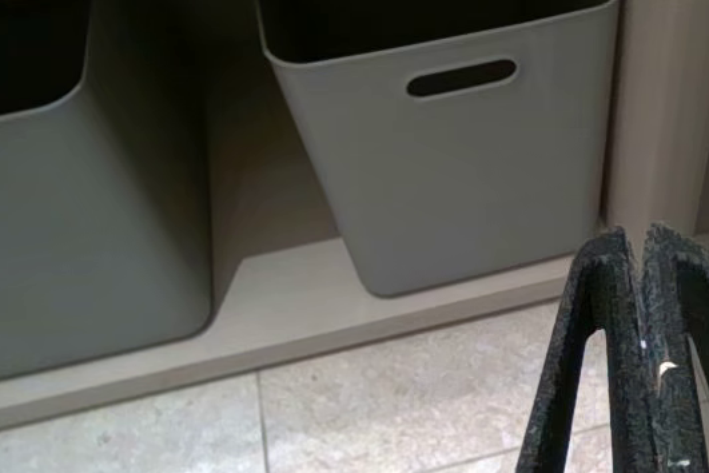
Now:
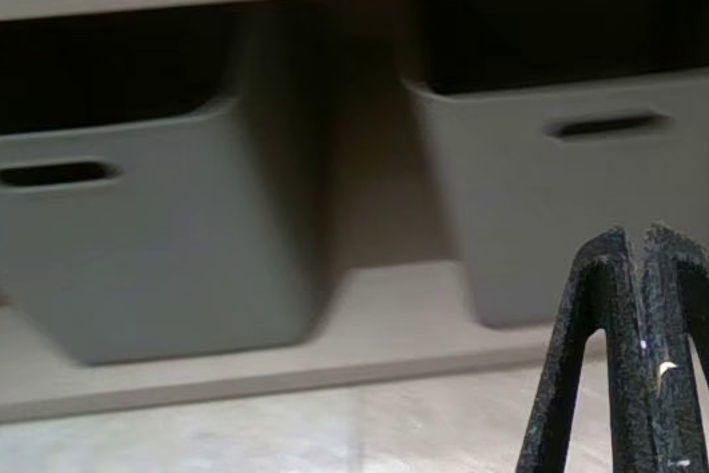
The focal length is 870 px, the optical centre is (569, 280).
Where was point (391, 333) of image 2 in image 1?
[286, 314]
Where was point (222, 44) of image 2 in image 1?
[76, 45]
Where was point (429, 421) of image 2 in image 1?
[333, 396]
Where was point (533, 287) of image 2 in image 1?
[418, 251]
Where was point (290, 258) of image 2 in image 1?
[170, 248]
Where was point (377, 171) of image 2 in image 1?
[254, 160]
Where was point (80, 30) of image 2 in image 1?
out of view
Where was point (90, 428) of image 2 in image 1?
out of view
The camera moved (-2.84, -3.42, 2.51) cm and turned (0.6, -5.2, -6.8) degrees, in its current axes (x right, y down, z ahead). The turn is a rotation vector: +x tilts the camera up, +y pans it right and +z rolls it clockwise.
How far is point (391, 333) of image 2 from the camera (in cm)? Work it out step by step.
Match in image 1: (286, 314)
Lens distortion: small
With the camera's turn undone = (286, 314) rotated by (-0.6, 5.2, 6.8) degrees = (368, 294)
Disparity in y = 294 - 333 = -39 px
Pixels from centre = 294 - 280 = 14 px
Depth = (focal length · move down - pixels from centre · move ahead) / disparity = (870 · (-3.42) - 14 · 2.51) / (-39) = (-2975.4 - 35.14) / (-39) = -3010.54 / (-39) = 77.2 cm
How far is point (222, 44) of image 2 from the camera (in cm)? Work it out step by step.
Match in image 1: (76, 45)
Lens distortion: small
With the camera's turn undone = (76, 45) rotated by (-0.6, 5.2, 6.8) degrees = (205, 15)
Disparity in y = 15 - 44 = -29 px
Pixels from centre = 15 - 280 = -265 px
Depth = (focal length · move down - pixels from centre · move ahead) / disparity = (870 · (-3.42) - (-265) · 2.51) / (-29) = (-2975.4 - (-665.15)) / (-29) = -2310.25 / (-29) = 79.7 cm
